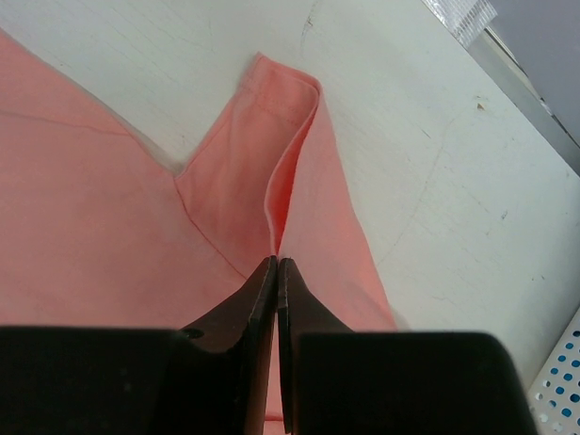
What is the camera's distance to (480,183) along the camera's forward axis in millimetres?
263

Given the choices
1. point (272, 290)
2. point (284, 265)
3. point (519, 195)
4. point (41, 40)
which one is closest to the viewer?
point (272, 290)

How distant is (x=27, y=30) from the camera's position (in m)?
0.189

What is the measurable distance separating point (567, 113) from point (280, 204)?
9.83 inches

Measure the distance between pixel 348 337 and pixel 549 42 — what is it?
32.1 cm

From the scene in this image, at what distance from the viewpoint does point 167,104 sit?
0.208 metres

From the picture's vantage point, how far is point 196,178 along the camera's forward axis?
212 mm

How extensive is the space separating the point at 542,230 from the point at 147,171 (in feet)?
0.938

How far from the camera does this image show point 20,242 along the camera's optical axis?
0.626 feet

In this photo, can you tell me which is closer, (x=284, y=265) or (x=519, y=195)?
(x=284, y=265)

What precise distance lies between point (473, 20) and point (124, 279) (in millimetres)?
294

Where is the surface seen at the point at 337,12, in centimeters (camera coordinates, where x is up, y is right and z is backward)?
(12.7, 3.0, -23.1)

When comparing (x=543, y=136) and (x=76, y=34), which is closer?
(x=76, y=34)

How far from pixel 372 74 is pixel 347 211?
89mm

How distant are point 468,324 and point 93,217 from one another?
25.9 centimetres

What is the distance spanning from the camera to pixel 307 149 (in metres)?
0.227

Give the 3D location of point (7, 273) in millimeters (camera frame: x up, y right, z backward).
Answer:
(-29, -147, -190)

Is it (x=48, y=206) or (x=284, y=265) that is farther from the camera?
(x=48, y=206)

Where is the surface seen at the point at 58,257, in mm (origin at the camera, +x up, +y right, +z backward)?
(-21, -123, -196)

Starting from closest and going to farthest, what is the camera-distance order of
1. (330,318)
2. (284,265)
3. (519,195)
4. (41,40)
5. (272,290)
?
(330,318)
(272,290)
(284,265)
(41,40)
(519,195)

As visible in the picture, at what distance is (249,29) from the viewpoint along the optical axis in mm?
218

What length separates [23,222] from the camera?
0.191m

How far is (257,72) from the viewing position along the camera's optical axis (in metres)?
0.218
